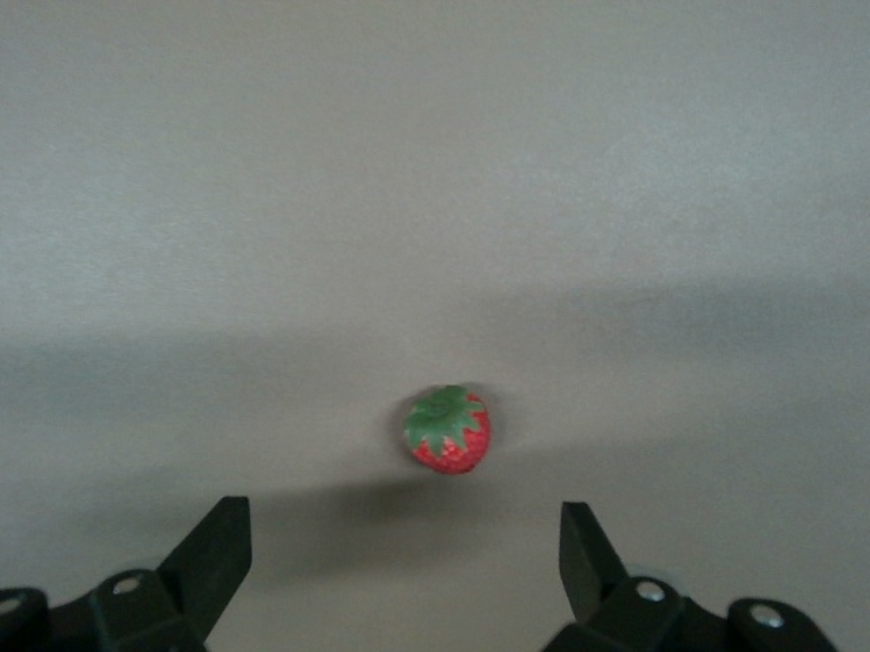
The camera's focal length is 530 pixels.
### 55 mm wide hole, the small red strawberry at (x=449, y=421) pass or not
Yes.

